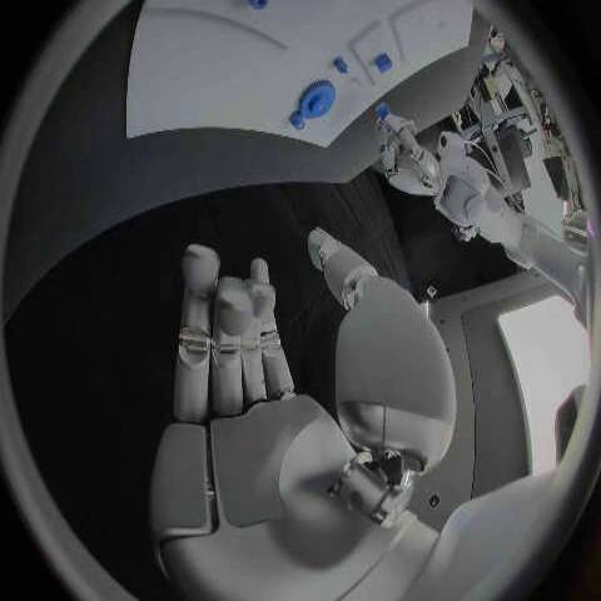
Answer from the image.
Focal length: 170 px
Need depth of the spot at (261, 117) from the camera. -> 18.3 cm
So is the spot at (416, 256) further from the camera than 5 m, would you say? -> no
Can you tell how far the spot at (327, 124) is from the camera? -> 26.5 cm
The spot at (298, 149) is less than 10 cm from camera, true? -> no
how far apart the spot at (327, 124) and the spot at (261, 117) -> 15.7 cm
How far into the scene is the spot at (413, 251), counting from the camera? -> 273.5 cm
